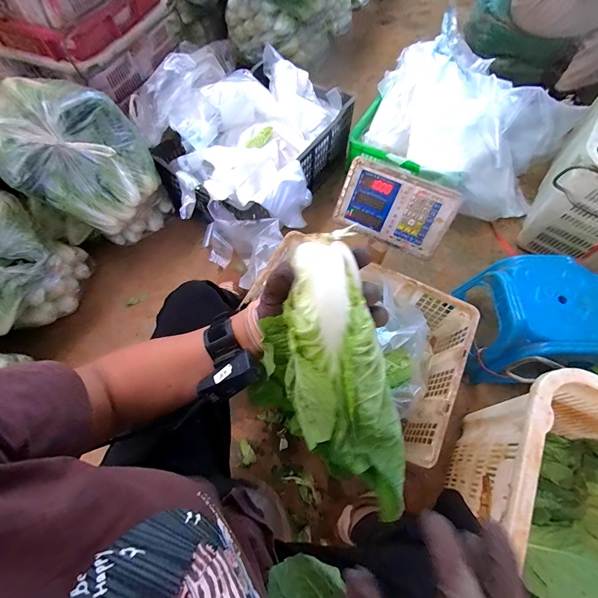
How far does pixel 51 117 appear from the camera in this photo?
0.715m

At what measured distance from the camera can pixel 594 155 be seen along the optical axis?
710 mm

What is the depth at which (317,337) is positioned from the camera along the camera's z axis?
0.265m

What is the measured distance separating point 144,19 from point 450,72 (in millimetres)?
1001

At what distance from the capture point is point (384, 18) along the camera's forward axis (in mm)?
1651

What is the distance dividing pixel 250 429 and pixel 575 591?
2.205 feet

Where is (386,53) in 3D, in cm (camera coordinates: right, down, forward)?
(39.2, -109.9, 138.1)

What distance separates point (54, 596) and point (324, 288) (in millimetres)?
246

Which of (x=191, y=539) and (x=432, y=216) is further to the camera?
(x=432, y=216)

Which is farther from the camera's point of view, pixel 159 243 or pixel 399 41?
pixel 399 41

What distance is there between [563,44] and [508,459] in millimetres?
1446

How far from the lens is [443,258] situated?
1.017 m

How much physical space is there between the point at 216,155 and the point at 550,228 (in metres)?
0.985

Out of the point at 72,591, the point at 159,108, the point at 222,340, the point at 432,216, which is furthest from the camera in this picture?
the point at 159,108

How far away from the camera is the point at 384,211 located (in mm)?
684

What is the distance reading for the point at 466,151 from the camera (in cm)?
102.2

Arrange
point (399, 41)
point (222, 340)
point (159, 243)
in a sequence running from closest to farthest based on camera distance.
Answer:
point (222, 340) < point (159, 243) < point (399, 41)

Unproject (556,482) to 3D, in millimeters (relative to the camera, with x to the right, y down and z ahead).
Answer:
(544, 386, 650)

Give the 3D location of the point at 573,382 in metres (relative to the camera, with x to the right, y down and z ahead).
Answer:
(0.446, 0.136, 0.501)

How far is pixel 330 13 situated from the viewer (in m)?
1.450

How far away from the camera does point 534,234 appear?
3.126ft

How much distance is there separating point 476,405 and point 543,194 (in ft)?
2.484

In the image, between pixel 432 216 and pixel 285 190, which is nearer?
pixel 432 216
